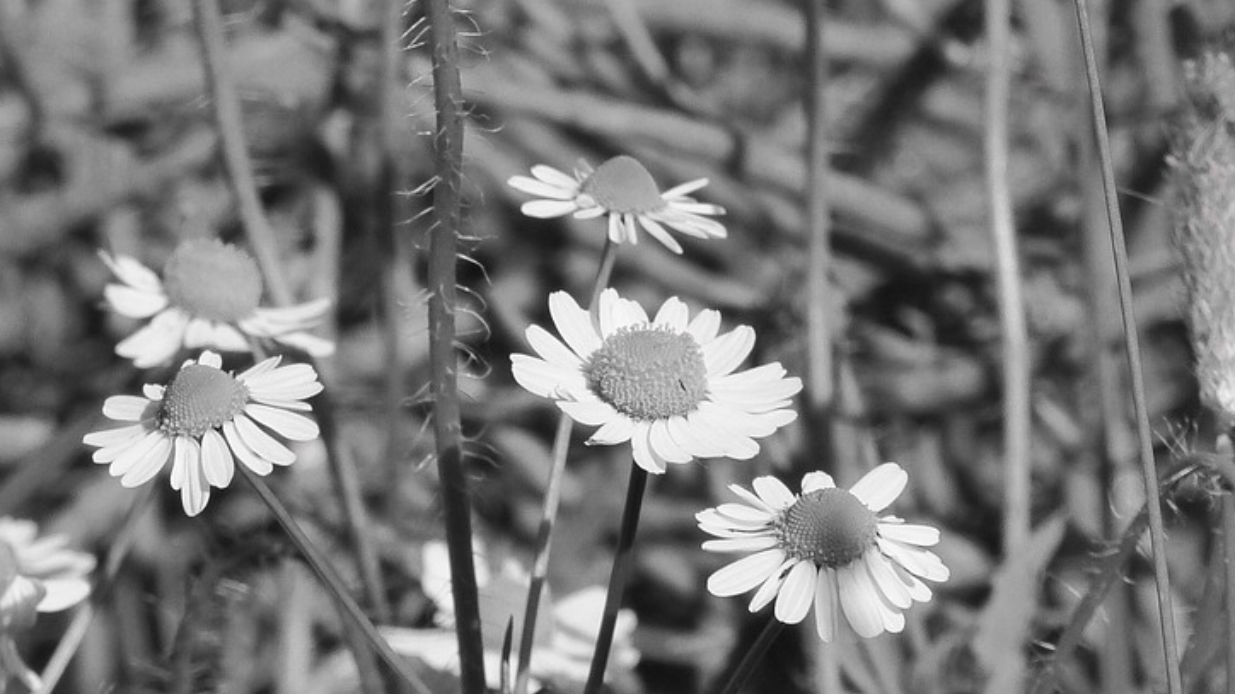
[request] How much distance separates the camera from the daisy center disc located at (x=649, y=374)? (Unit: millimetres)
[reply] about 319mm
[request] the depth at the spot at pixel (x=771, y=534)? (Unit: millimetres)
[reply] about 312mm
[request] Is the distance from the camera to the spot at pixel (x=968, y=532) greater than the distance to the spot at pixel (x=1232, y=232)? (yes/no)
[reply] yes
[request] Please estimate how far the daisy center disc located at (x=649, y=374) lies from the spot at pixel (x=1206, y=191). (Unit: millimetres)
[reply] about 54mm
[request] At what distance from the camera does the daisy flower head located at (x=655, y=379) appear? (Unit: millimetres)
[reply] about 318mm
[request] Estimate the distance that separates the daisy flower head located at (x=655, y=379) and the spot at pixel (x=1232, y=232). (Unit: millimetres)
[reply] about 52mm
